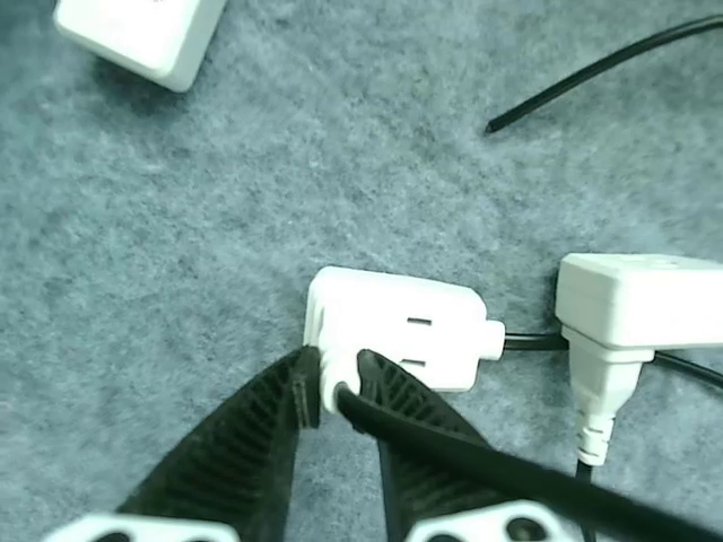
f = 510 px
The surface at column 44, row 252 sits 19.1 cm from the camera.
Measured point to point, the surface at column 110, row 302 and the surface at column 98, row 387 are 3.8 cm apart.
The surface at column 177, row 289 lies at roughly 20.0 cm from the camera.
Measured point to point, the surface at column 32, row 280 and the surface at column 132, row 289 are 3.6 cm apart.
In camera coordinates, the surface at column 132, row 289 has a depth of 19.8 cm.
